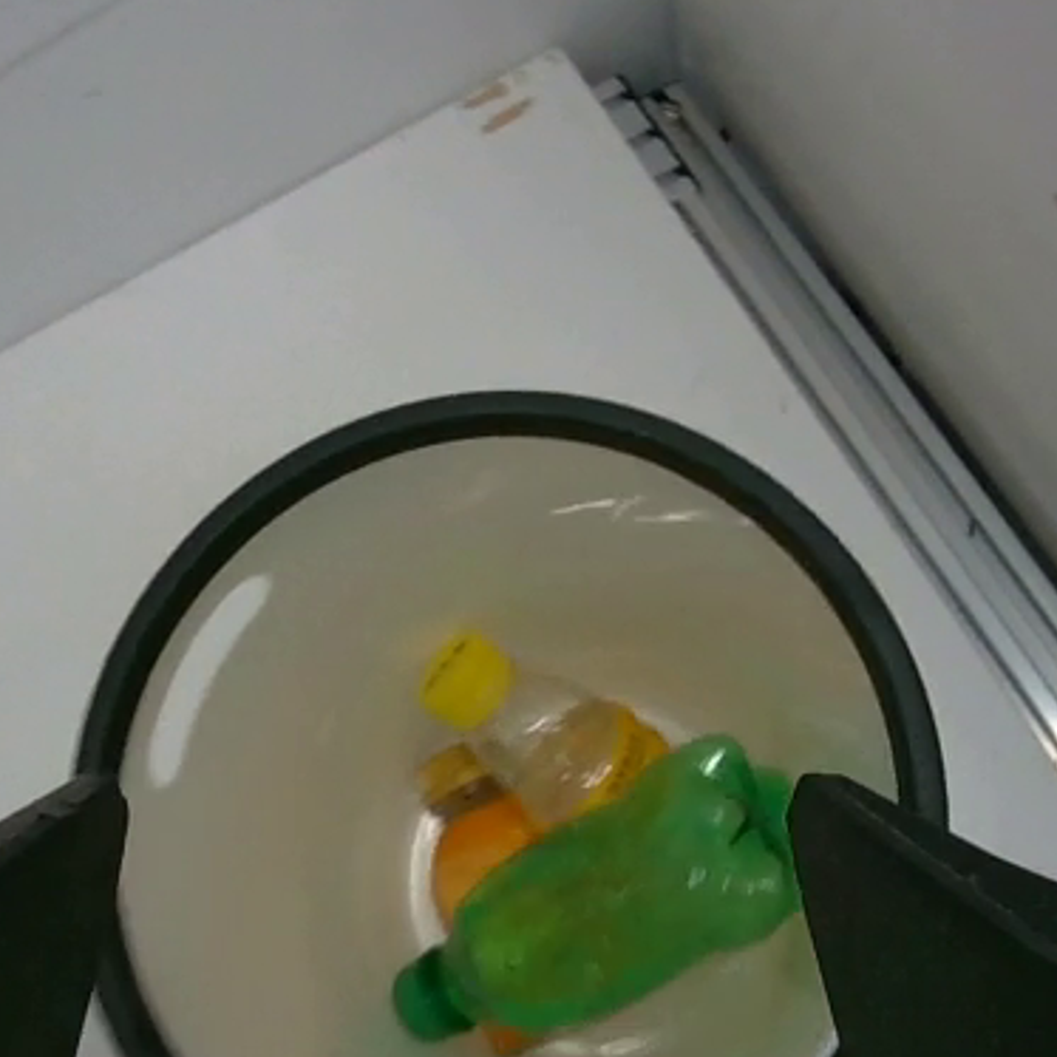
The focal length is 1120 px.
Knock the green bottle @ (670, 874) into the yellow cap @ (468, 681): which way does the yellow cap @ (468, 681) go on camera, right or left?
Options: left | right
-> left
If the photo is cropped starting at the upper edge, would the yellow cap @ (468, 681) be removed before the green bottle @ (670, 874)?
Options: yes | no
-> yes
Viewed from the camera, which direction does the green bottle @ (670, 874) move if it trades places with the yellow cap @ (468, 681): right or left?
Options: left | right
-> left
